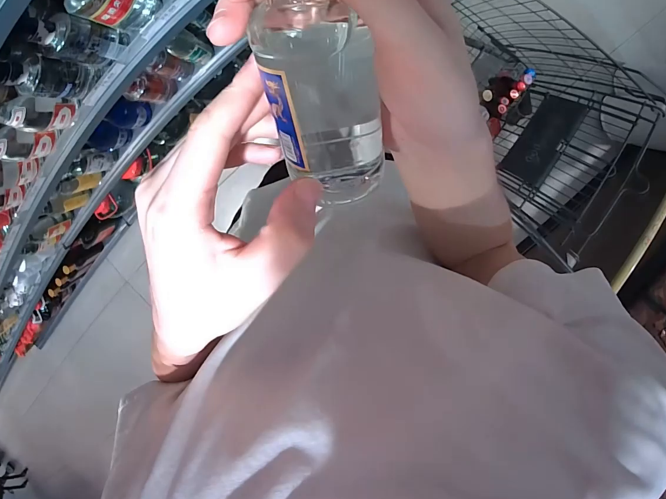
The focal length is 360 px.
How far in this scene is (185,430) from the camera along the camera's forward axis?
0.222 m

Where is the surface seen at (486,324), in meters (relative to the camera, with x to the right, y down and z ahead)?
(0.101, 0.049, 0.221)

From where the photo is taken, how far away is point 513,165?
2.679 ft

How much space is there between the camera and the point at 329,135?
0.536 feet

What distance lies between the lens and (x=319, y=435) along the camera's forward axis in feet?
0.604

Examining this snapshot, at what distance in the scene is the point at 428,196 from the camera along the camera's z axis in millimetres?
258

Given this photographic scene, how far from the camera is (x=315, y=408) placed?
198mm

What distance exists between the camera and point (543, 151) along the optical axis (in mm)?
747

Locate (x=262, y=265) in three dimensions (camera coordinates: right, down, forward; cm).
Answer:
(-3.3, 0.8, 16.5)

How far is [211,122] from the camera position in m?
0.143

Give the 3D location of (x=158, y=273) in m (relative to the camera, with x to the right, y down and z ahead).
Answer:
(-0.092, 0.012, 0.176)

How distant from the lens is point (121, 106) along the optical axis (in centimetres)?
68.4
